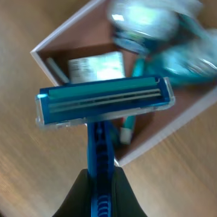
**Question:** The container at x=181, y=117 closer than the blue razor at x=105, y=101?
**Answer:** no

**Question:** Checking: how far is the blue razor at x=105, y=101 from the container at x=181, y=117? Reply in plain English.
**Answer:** It's about 21.8 centimetres.

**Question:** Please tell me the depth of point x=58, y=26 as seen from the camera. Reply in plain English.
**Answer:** Around 34.5 centimetres.

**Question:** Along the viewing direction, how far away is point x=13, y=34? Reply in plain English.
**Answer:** Around 34.4 centimetres.

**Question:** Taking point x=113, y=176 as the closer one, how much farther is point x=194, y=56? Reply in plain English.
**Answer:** Roughly 11.4 centimetres farther from the camera.

